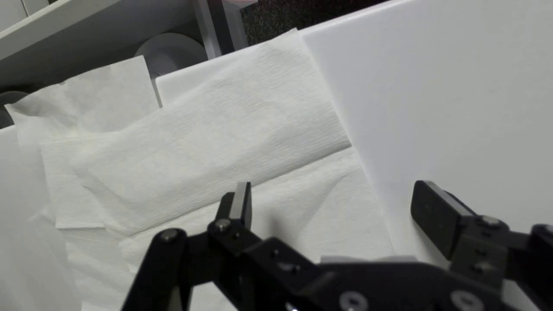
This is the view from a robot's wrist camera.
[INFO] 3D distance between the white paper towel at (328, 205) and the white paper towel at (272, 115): 64mm
